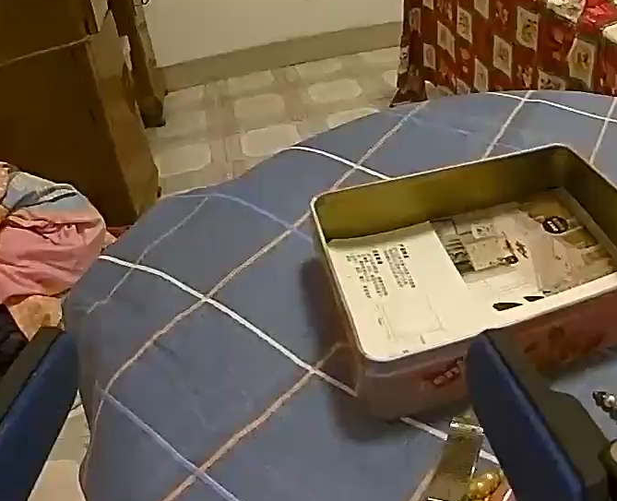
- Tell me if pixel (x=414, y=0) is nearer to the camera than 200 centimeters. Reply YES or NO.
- YES.
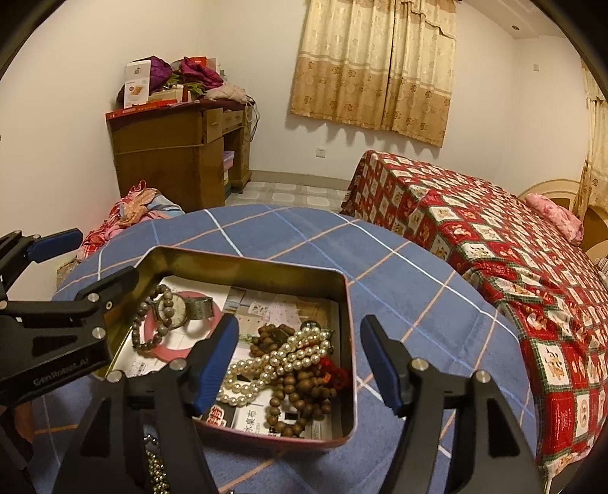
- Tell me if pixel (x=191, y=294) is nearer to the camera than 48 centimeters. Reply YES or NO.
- YES.
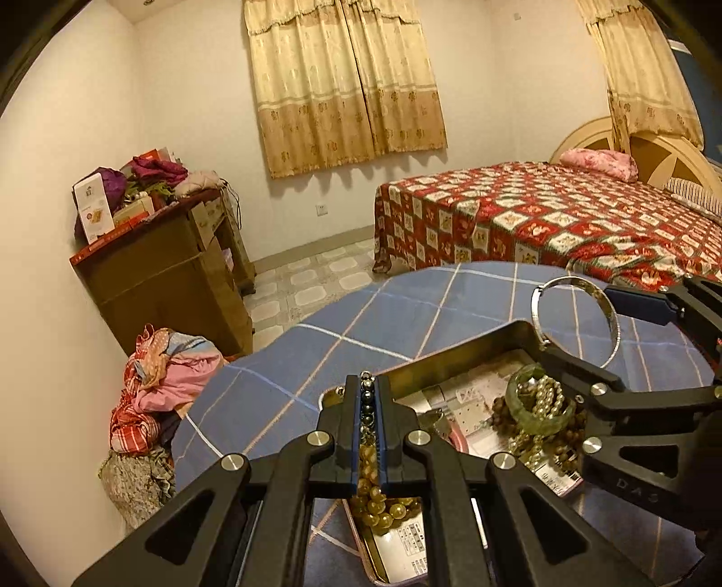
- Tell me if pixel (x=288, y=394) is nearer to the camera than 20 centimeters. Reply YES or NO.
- NO.
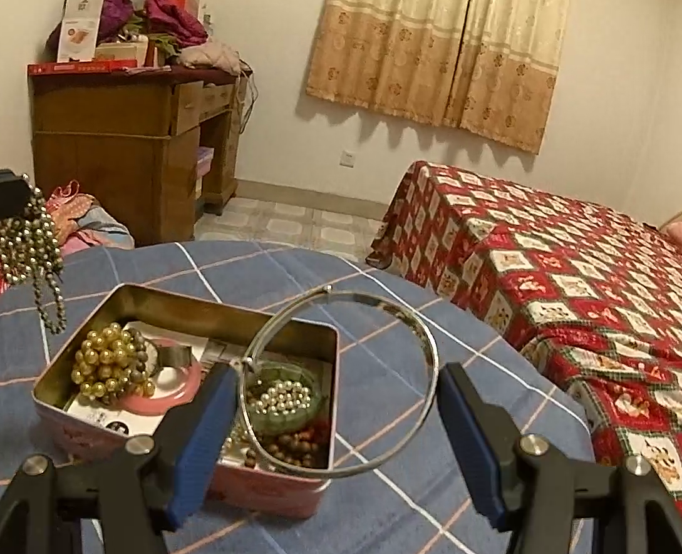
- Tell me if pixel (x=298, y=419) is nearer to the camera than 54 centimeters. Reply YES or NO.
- YES.
